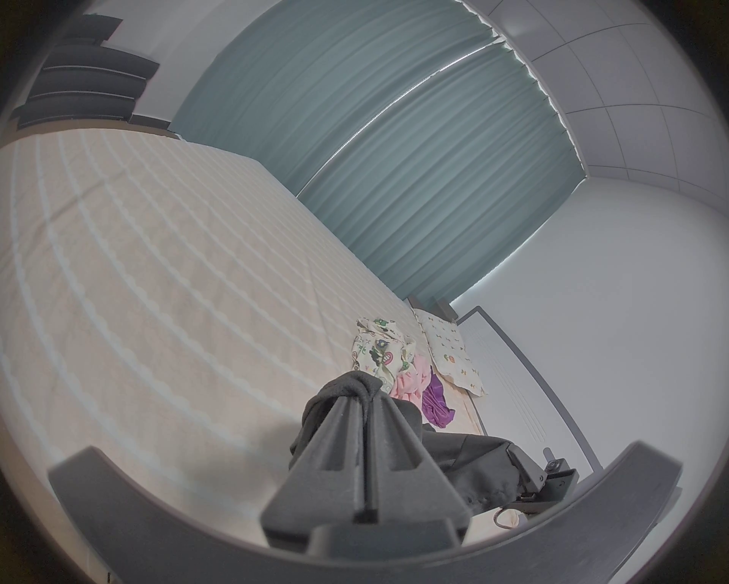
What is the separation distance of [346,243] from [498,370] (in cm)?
147.8

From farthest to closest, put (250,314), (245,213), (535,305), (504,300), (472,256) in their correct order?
(472,256) → (504,300) → (535,305) → (245,213) → (250,314)

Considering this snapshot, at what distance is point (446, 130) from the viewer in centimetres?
120.7

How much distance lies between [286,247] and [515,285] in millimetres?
1696

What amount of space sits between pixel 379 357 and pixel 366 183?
54.15 inches

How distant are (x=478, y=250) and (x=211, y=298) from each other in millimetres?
1959

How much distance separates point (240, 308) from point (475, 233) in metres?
1.849

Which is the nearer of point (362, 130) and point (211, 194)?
point (211, 194)

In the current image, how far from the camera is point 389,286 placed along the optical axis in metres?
1.837

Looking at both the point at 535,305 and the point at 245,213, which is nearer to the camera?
the point at 245,213

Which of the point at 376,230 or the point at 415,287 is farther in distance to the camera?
the point at 415,287

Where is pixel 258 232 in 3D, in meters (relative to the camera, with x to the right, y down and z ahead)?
(-0.317, -0.179, 0.543)

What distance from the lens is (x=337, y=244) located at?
117.4 cm

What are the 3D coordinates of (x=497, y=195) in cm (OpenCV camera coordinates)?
(118.3, -84.6, 142.0)

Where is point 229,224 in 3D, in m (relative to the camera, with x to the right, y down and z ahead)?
(-0.356, -0.179, 0.449)

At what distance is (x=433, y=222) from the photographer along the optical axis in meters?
1.561

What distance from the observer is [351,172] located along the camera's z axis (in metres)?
1.390

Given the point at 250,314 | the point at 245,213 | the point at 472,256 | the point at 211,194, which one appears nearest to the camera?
the point at 250,314

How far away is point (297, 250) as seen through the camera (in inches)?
26.53

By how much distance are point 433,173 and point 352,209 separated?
0.720m

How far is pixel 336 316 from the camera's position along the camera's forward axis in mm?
590

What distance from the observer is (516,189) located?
1.375 m

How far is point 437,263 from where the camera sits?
1.730m
